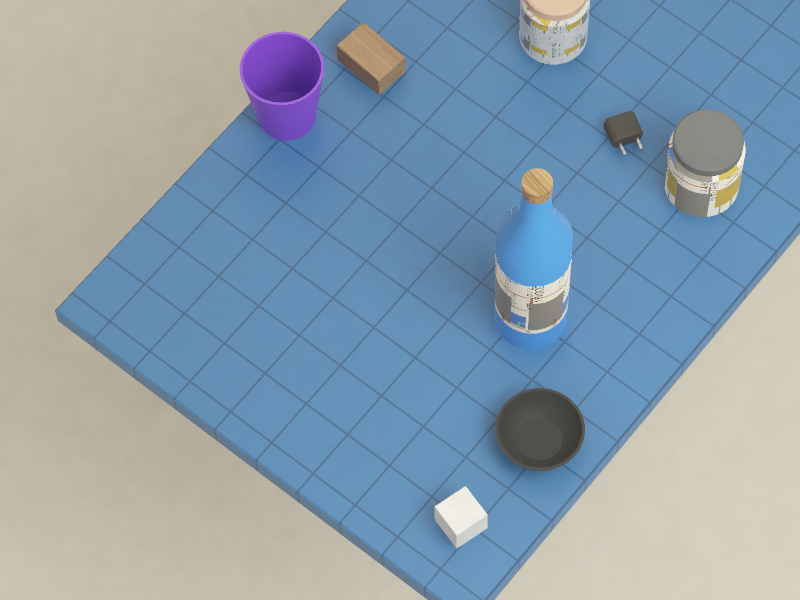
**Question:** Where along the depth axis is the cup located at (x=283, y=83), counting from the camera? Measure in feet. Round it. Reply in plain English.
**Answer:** The cup located at (x=283, y=83) is at a depth of 10ft.

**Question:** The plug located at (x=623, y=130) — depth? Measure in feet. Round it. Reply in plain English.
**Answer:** The distance between the lens and the plug located at (x=623, y=130) is 10ft.

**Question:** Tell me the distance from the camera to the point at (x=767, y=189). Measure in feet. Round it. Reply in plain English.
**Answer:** Measured from the camera, the point at (x=767, y=189) is 10ft away.

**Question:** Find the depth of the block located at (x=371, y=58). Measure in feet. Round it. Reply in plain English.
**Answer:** Seen from the camera, the block located at (x=371, y=58) lies at a depth of 10ft.

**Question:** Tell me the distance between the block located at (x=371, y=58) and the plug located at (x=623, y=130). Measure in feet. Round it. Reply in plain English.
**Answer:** The vector from the block located at (x=371, y=58) to the plug located at (x=623, y=130) has a length of 1ft.

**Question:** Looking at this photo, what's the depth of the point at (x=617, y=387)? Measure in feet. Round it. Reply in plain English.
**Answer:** The distance between the lens and the point at (x=617, y=387) is 10ft.

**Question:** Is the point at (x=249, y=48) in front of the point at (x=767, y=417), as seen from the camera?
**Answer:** Yes.

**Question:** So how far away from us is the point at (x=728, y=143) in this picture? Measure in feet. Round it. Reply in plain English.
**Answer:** In this image, the depth of the point at (x=728, y=143) is roughly 10ft.

